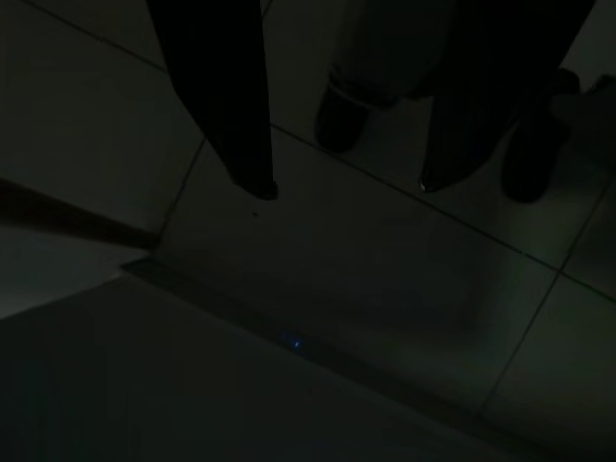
the surface at (564, 320) depth from viewpoint = 65.1 cm
farther of the surface at (233, 209) and the surface at (215, 320) = The surface at (233, 209)
the surface at (295, 143) depth value = 65.9 cm
the surface at (544, 333) depth estimate = 65.5 cm
3D distance between the surface at (569, 316) and the surface at (564, 320) = 1.0 cm
the surface at (181, 299) observed depth = 60.3 cm
point-to-point distance the surface at (544, 333)–the surface at (181, 299) = 54.6 cm
depth reading for the surface at (569, 316) = 64.9 cm
